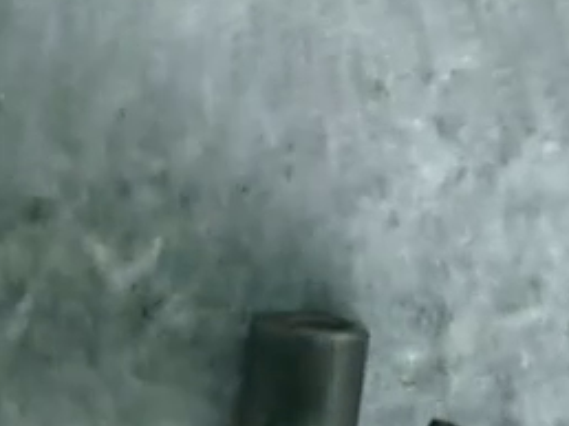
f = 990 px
1. Please compute the straight-line distance between the surface at <457, 226> and the surface at <453, 405>. (Unit: cm)
roughly 2.8 centimeters
2. What is the depth value of the surface at <453, 405>? (Unit: cm)
roughly 15.0 centimeters
3. How far is the surface at <151, 241> from where the picture was taken? (Unit: cm)
roughly 16.0 centimeters
4. What's the camera depth reading for the surface at <413, 137>? (Unit: cm)
roughly 15.2 centimeters
5. camera to the surface at <367, 104> distance pls
(Unit: cm)
roughly 15.4 centimeters
